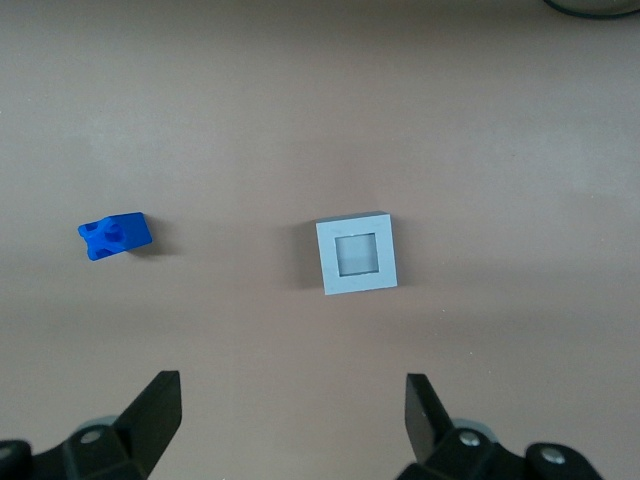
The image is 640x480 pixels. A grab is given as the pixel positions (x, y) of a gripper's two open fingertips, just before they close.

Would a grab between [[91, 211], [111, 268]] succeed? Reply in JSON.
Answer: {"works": true}

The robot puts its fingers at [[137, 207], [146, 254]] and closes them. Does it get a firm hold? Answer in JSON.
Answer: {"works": false, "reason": "misses"}

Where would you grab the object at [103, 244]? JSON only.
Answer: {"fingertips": [[103, 213], [118, 259]]}

